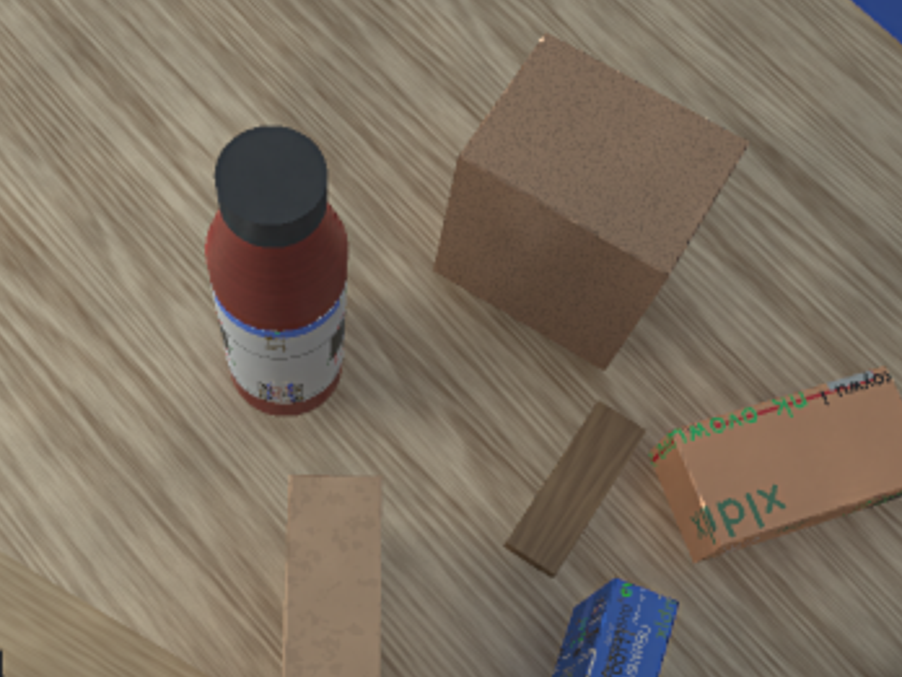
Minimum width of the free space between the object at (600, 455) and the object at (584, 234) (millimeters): 15
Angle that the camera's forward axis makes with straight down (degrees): 24
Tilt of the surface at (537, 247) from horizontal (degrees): 90
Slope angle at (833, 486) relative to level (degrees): 0
